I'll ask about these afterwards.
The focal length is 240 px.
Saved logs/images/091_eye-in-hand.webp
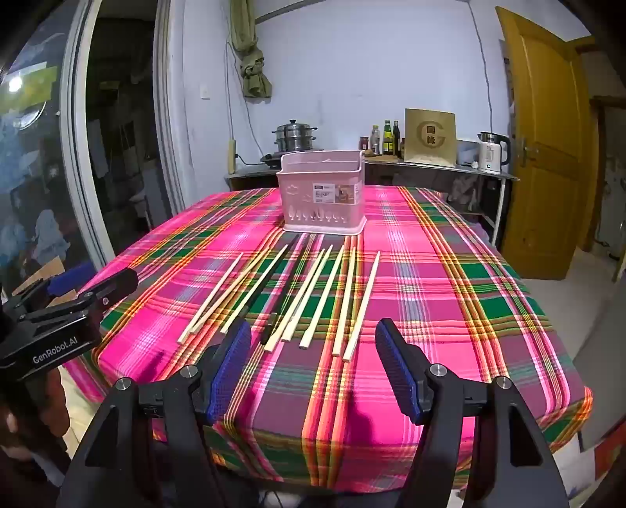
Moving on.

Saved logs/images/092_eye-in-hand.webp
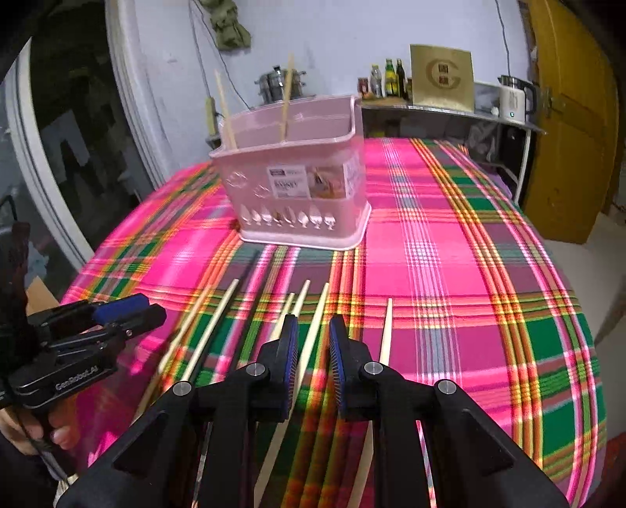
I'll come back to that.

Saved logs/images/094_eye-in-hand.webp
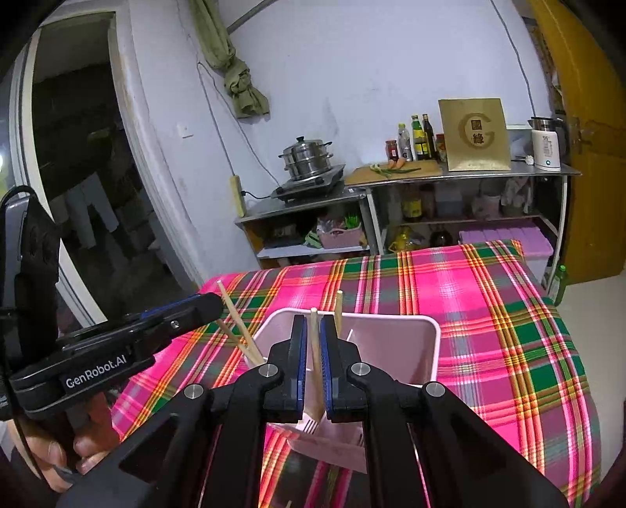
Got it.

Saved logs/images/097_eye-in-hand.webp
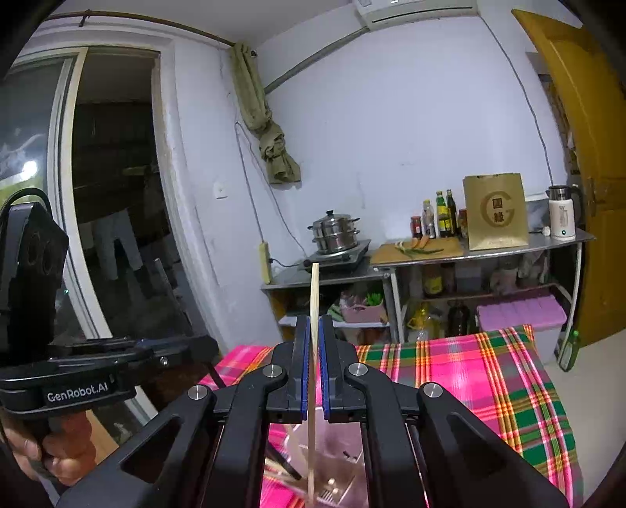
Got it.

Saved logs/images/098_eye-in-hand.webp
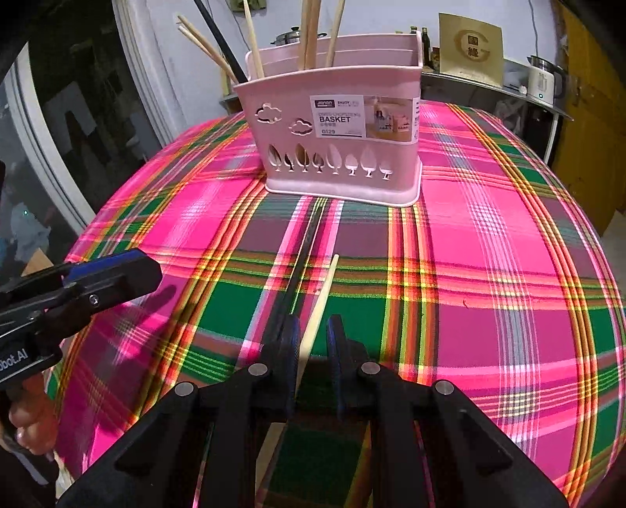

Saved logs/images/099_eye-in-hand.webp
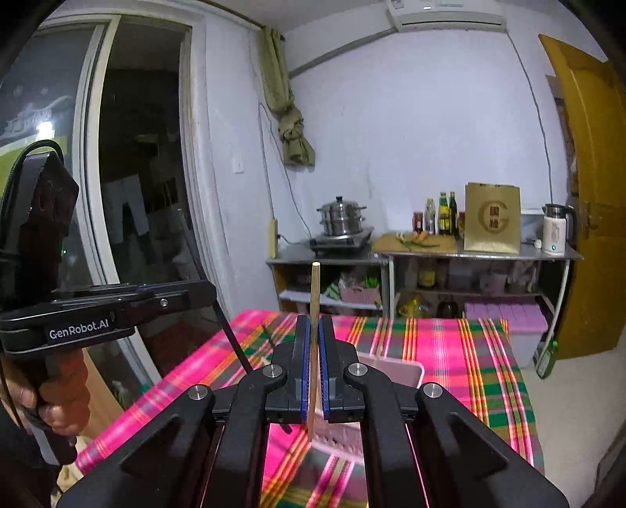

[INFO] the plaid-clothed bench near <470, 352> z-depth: 41.3 cm.
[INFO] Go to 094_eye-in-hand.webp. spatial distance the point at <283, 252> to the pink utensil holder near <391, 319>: 122.2 cm.
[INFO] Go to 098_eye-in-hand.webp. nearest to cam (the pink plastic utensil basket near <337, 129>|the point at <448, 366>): The point at <448, 366>.
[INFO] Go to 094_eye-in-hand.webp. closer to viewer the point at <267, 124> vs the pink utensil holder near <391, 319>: The pink utensil holder near <391, 319>.
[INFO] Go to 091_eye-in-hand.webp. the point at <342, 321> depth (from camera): 22.8 cm.
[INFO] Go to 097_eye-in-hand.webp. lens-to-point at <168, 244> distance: 262.0 cm.
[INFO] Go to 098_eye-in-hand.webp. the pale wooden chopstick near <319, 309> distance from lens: 13.5 cm.
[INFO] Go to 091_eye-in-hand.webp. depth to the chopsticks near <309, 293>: 27.1 cm.
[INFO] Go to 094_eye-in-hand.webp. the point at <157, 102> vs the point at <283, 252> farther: The point at <283, 252>.
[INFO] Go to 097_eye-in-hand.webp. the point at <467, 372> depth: 34.3 cm.
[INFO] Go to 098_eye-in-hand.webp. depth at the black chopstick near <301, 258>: 16.2 cm.
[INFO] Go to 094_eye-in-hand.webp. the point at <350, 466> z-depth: 16.9 cm.
